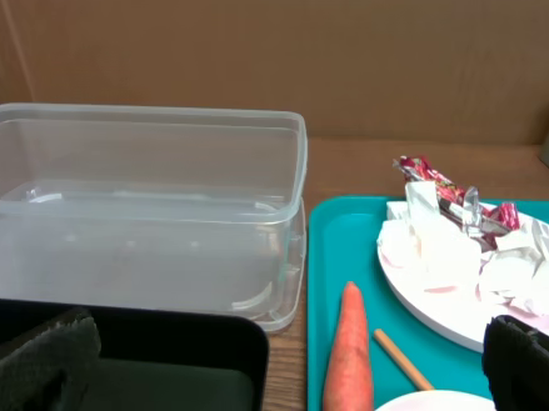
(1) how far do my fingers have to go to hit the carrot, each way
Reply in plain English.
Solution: Estimate: 1.3 in right, 5.3 in down and 3.6 in forward.
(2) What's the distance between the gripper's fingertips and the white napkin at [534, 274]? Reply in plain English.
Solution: About 11.8 in.
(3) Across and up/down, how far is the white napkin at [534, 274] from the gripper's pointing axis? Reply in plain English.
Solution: To line the gripper up with the white napkin at [534, 274] in its own frame, it should move 7.6 in right and 5.2 in down.
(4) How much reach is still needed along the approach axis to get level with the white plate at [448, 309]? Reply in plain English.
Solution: It's 6.6 in.
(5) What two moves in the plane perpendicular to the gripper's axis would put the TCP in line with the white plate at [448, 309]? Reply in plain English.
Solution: To center the white plate at [448, 309] on the tool axis, the gripper moves 4.7 in right and 5.8 in down.
